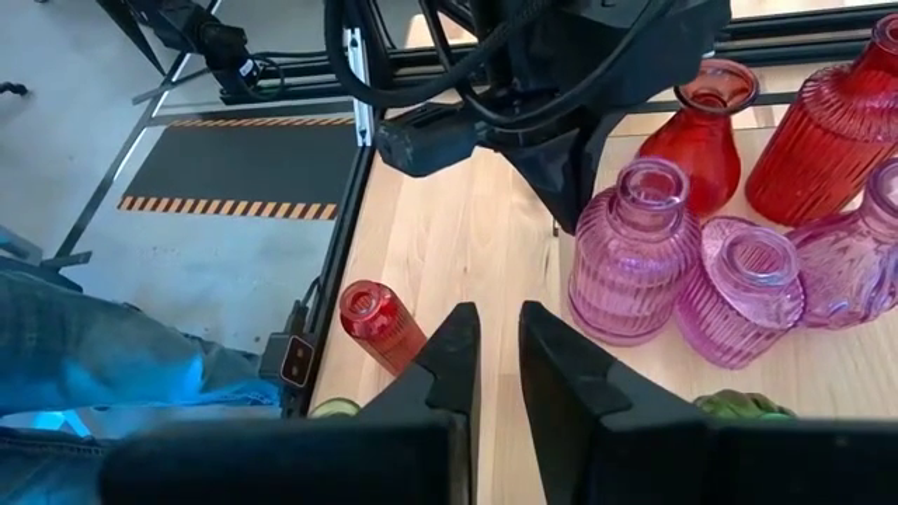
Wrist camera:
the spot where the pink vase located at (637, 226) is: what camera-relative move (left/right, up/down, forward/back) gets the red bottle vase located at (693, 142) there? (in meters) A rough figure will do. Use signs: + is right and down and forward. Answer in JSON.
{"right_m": -0.06, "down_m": 0.06, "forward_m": -0.06}

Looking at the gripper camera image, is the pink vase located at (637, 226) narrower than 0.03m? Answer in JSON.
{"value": false}

